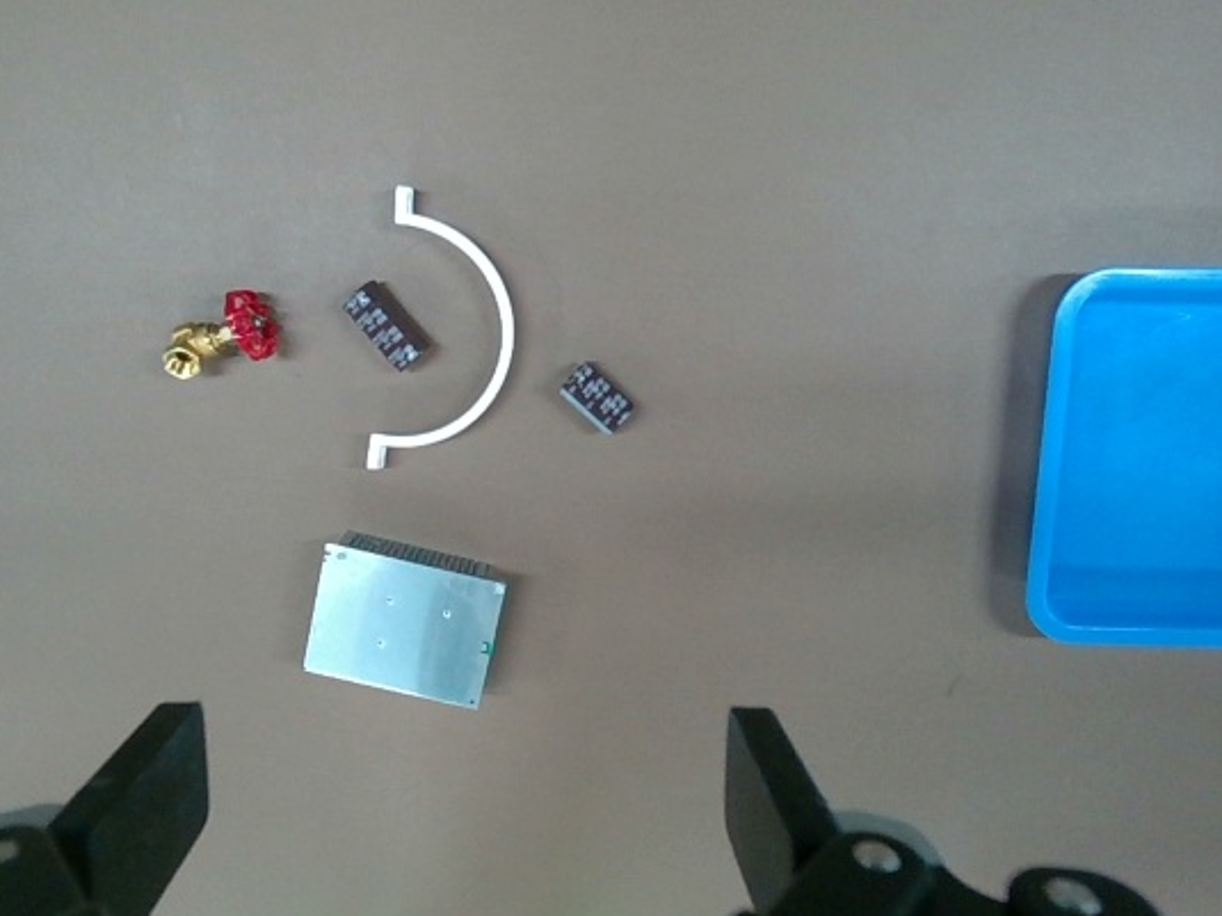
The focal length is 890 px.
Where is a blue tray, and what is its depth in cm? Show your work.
Pixel: (1140, 480)
Endpoints: (1136, 270), (1136, 643)
Size in pixels = 643 - 270 = 373 px
Physical size ≈ 26.0 cm
Depth = focal length × physical size / size in pixels = 890 × 26.0 / 373 = 62.0 cm
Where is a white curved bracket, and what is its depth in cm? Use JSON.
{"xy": [405, 195], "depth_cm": 60.5}
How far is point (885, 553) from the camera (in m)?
0.647
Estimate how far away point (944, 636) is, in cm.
65.4
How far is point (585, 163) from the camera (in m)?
0.612
